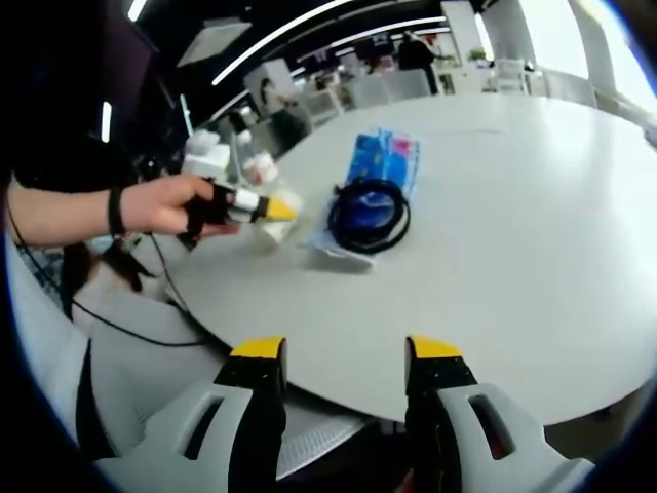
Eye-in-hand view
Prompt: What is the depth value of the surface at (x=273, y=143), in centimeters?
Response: 350.8 cm from the camera.

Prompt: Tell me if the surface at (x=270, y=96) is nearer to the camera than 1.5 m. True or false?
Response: false

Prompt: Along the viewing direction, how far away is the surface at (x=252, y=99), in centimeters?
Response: That's 323.4 cm.

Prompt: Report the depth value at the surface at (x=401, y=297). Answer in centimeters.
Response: It's roughly 20.0 cm from the lens.

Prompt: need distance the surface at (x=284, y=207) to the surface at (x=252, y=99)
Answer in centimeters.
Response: Just about 423.2 cm.

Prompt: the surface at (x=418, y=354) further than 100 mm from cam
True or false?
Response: false

